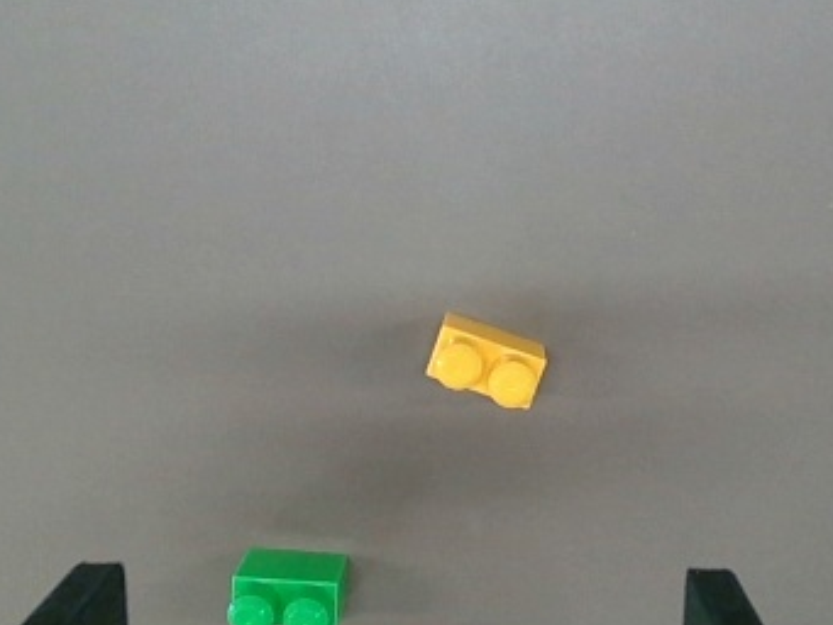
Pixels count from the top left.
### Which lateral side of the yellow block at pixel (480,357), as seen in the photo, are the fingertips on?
left

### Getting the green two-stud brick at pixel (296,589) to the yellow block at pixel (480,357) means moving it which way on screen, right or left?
right

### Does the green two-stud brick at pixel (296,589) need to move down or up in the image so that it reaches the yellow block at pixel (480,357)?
up

